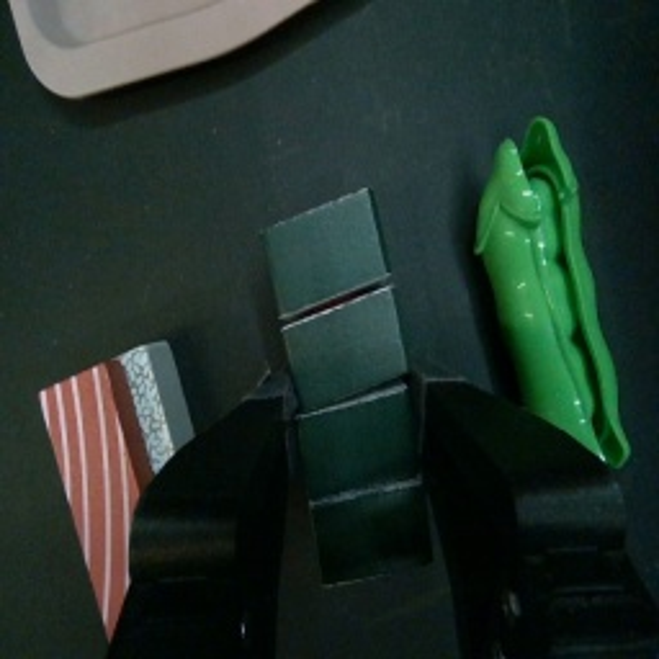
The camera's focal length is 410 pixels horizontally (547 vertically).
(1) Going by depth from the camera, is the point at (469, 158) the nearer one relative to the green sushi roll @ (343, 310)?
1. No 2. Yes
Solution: 1.
